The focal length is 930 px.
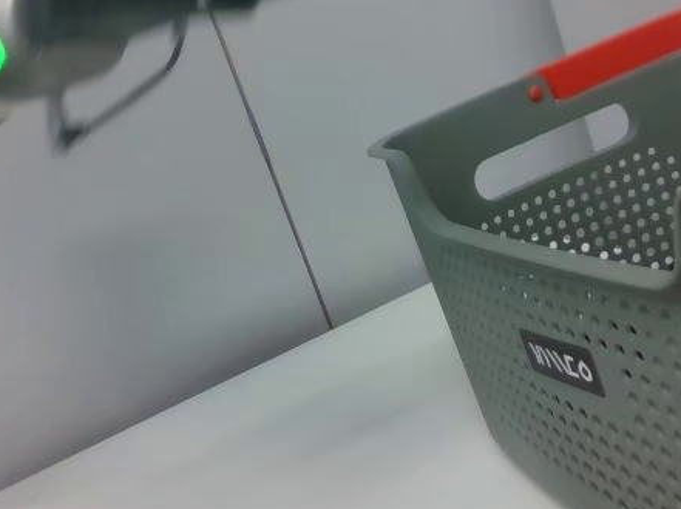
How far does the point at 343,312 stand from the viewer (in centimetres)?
89.6

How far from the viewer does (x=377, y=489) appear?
57.3 centimetres

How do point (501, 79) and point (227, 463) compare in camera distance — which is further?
point (501, 79)

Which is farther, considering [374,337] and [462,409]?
[374,337]

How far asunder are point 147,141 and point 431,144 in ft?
1.088

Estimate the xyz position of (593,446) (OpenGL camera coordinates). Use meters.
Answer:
(0.111, -0.084, -0.420)

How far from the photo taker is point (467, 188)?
585mm

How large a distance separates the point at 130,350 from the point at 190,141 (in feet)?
0.642

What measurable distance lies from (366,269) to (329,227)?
0.185 feet

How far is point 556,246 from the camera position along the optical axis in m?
0.611

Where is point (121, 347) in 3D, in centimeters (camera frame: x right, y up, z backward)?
(-19.6, -8.4, -83.0)

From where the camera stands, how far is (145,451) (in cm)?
75.3

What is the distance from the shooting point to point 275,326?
0.876 metres

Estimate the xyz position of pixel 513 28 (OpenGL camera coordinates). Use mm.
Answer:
(165, 217, -904)

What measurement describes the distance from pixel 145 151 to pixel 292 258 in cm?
16.8

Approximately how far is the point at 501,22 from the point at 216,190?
31.7cm

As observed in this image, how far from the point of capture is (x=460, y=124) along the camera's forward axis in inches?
22.70

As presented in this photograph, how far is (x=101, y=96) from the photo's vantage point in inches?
31.18

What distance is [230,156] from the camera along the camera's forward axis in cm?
83.7

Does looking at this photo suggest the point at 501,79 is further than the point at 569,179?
Yes

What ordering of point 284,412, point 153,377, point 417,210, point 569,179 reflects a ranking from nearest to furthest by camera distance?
point 417,210
point 569,179
point 284,412
point 153,377

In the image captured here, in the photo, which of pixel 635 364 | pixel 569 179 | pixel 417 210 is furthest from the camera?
pixel 569 179

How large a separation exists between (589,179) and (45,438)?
1.680ft
